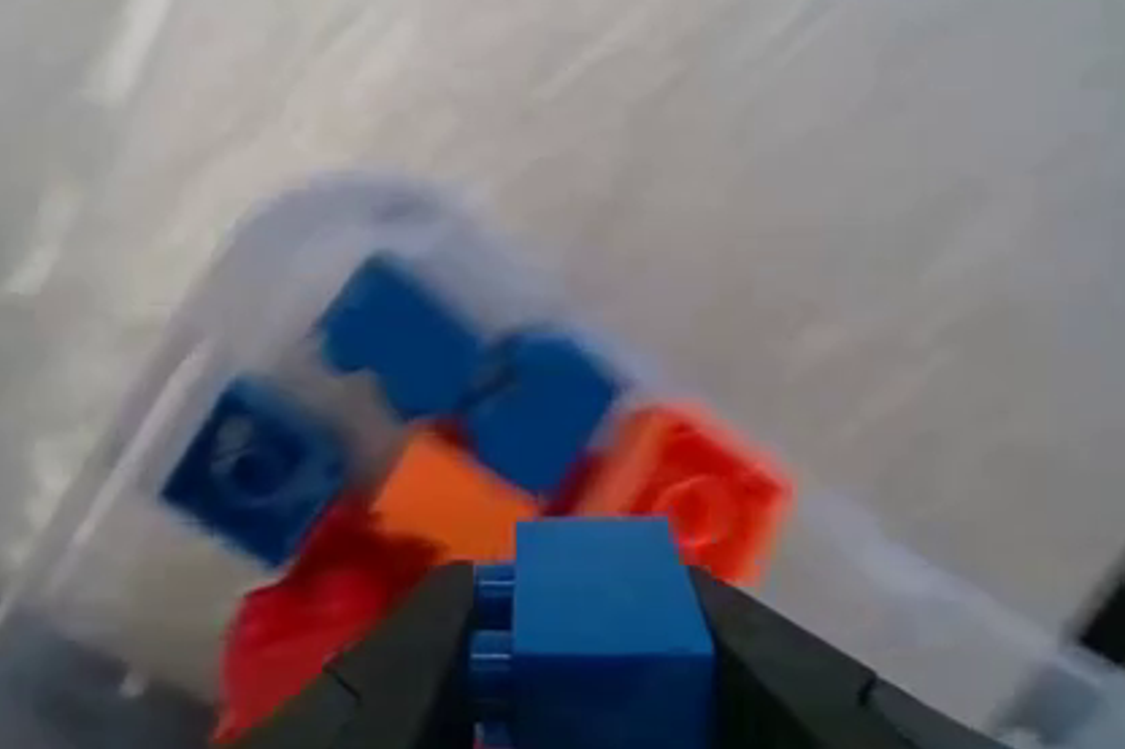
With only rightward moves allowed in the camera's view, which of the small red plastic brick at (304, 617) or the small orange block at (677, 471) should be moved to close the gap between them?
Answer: the small red plastic brick
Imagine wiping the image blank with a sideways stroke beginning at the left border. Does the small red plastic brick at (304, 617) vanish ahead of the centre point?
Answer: yes
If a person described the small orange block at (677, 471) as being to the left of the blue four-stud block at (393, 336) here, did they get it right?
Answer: no
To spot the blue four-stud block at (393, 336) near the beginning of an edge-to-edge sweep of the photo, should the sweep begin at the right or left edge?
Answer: left
